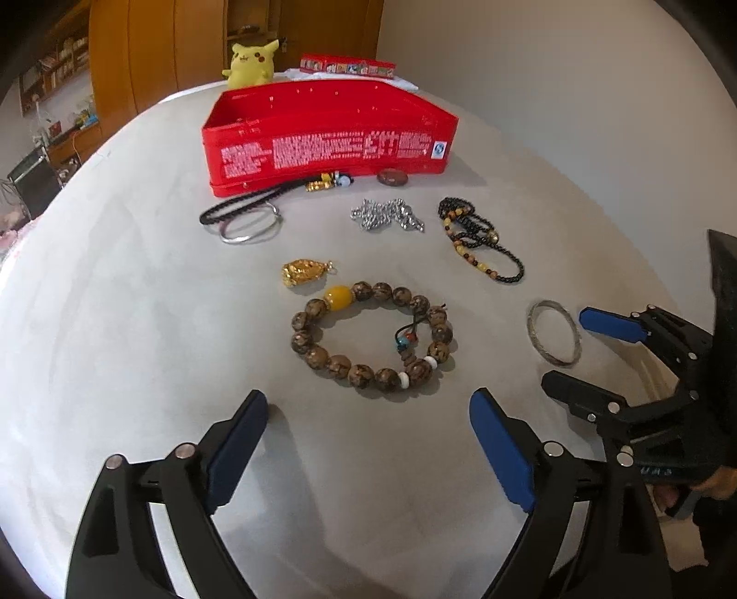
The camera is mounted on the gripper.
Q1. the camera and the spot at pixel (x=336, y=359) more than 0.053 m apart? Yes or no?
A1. yes

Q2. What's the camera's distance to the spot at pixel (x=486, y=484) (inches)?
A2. 4.2 in

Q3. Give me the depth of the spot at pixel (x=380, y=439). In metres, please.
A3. 0.117 m

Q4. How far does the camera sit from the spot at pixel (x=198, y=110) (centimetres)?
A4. 41.5 cm

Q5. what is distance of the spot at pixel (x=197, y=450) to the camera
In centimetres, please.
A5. 6.7 cm

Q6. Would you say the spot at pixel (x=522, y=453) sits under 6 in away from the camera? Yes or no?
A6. yes

